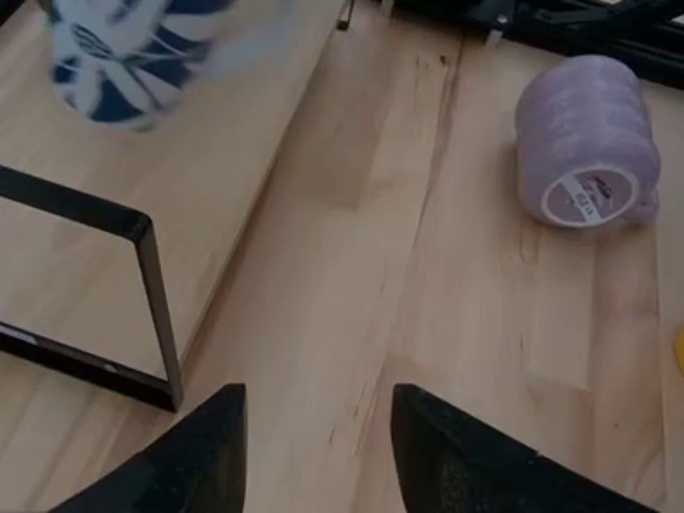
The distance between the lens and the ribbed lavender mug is 14.5 inches.
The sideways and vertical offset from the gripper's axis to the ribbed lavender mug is 7.6 inches to the right and 1.5 inches up.
